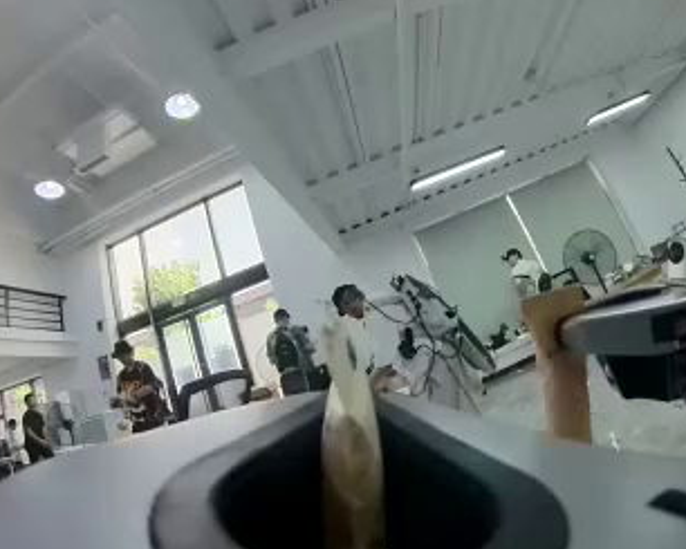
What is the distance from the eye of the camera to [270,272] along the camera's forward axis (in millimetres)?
5358

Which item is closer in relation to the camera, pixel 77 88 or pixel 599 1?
pixel 599 1

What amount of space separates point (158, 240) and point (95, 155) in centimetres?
219.3

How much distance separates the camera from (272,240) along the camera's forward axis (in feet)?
17.826

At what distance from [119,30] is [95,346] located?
563.8cm

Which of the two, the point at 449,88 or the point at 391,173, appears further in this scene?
the point at 391,173

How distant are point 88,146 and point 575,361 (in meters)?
6.233

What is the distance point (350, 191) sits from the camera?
352.2cm

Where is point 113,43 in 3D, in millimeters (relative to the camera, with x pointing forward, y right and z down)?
(3734, -3463, -3336)

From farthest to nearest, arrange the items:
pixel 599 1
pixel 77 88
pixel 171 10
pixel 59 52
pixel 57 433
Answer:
pixel 57 433
pixel 77 88
pixel 59 52
pixel 599 1
pixel 171 10

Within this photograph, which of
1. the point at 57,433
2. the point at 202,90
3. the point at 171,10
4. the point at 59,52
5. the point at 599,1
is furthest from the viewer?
the point at 57,433

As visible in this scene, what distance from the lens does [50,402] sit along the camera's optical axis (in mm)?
5348

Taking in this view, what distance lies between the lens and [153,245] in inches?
242.96

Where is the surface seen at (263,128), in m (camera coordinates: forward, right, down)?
(2.132, -0.548, -0.988)

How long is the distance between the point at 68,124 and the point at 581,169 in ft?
29.682

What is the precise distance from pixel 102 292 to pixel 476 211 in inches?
280.75

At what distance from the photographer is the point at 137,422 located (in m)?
3.028

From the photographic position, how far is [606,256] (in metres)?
4.115

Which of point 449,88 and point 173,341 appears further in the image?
point 173,341

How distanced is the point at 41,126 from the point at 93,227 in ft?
7.190

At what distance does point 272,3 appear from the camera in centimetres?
139.0

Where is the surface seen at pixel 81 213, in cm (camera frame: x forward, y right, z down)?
(577.6, -530.1, -109.2)

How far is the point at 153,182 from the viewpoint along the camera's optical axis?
217.04 inches
